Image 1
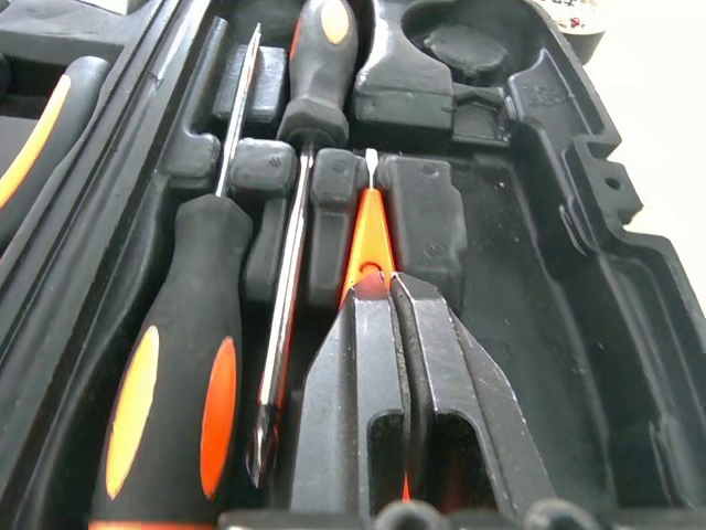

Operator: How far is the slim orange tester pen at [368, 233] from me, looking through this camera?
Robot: 113 millimeters
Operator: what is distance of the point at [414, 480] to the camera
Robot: 64 millimeters
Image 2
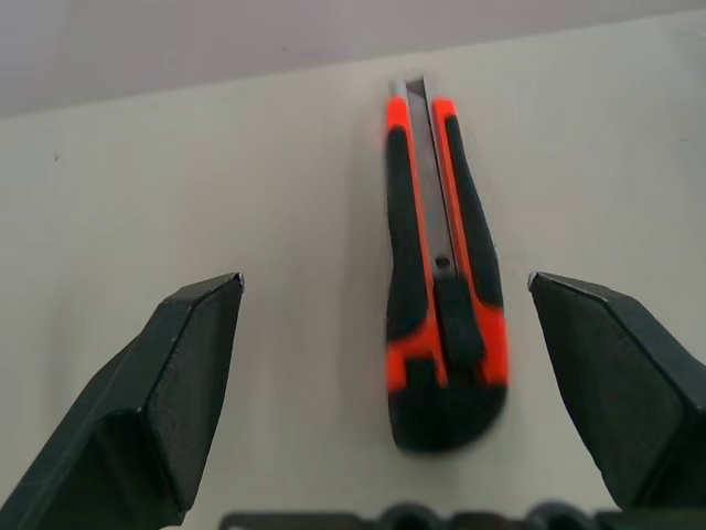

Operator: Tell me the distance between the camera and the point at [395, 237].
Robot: 152 millimeters
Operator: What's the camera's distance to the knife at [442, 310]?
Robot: 136 millimeters
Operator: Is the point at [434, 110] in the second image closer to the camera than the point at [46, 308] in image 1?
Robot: nope
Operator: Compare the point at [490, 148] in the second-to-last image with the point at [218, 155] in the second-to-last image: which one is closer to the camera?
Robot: the point at [218, 155] in the second-to-last image
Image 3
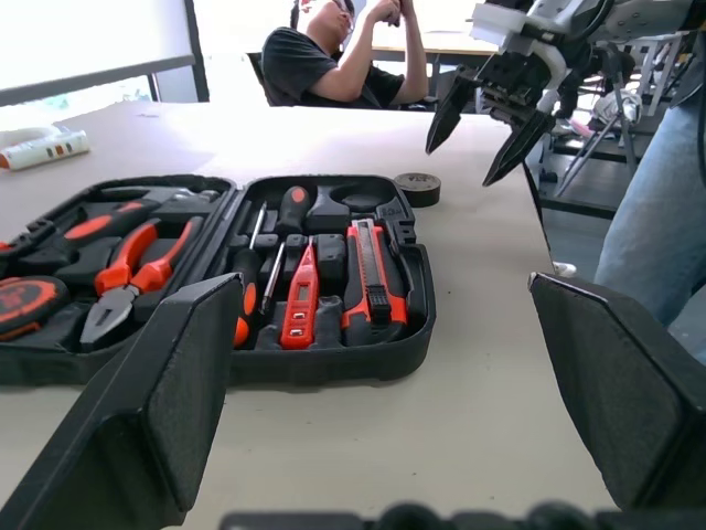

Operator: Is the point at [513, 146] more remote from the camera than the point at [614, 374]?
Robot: yep
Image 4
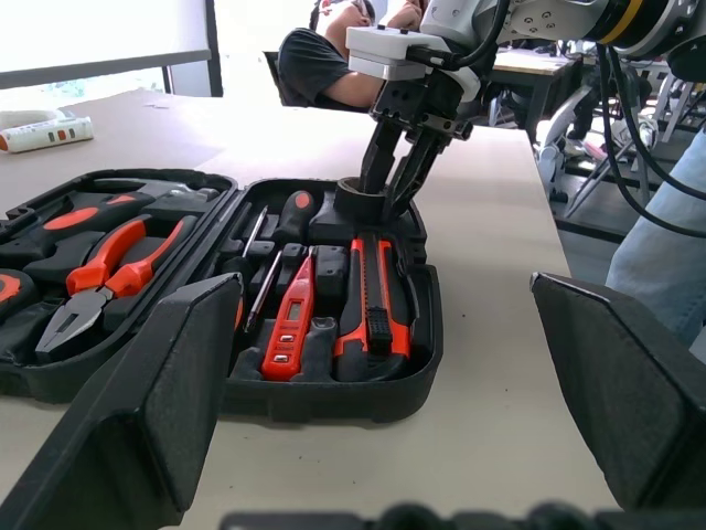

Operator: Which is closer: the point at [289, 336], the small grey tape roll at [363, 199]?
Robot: the point at [289, 336]
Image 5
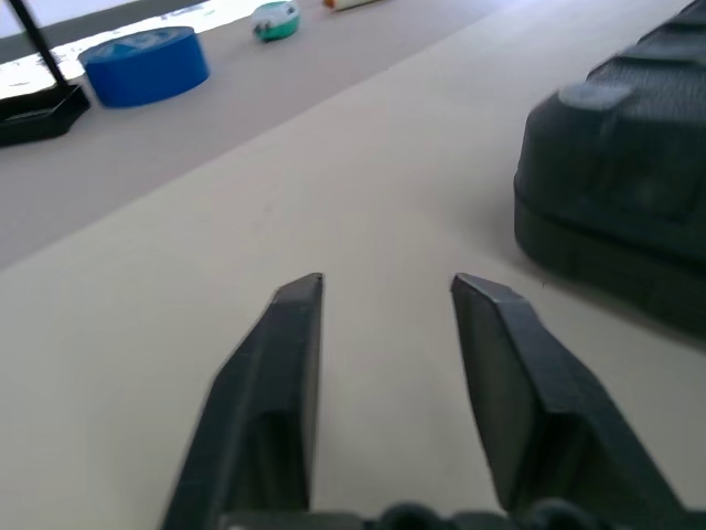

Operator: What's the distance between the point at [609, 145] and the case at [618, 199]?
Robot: 18 millimeters
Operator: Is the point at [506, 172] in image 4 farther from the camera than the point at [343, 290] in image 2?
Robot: yep
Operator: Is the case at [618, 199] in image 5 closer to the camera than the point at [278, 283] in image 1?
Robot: nope
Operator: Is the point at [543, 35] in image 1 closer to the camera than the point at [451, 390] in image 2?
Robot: nope
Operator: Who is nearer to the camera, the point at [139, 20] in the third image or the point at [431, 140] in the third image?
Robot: the point at [431, 140] in the third image
